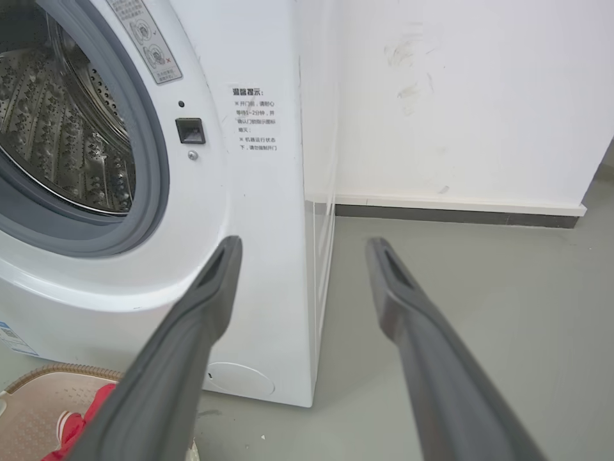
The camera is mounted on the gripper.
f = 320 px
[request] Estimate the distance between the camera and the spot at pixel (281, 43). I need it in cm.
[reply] 20 centimeters, roughly.
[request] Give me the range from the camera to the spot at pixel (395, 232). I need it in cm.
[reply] 92 centimeters, roughly.
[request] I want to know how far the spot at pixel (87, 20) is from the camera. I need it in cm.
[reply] Roughly 23 centimeters from the viewpoint.
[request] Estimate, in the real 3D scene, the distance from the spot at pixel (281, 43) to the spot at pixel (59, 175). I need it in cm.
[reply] The distance is about 58 centimeters.
